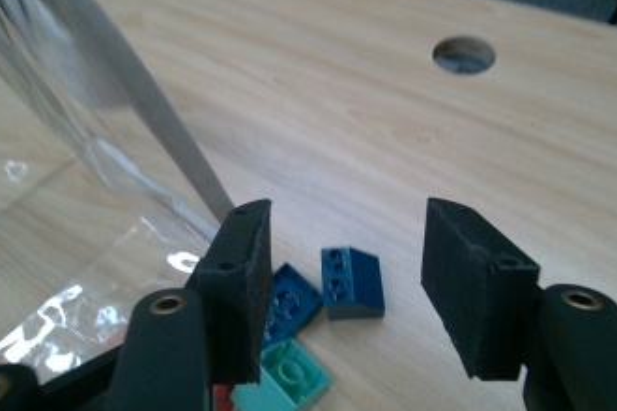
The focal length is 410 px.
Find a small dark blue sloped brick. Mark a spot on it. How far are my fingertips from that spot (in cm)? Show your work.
Where the fingertips would meet: pixel (345, 225), depth ≈ 11.2 cm
Small dark blue sloped brick: pixel (350, 266), depth ≈ 21.1 cm
Ahead = object depth - fingertip depth = 21.1 - 11.2 = 9.9 cm
Right of the fingertips ≈ 1.0 cm
Down from the fingertips ≈ 2.7 cm
Straight-line distance = sqrt(ahead^2 + right^2 + down^2) = sqrt(9.9^2 + 1.0^2 + 2.7^2) = 10.3 cm
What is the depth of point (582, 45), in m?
0.321
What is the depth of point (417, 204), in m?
0.260
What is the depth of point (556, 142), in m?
0.273
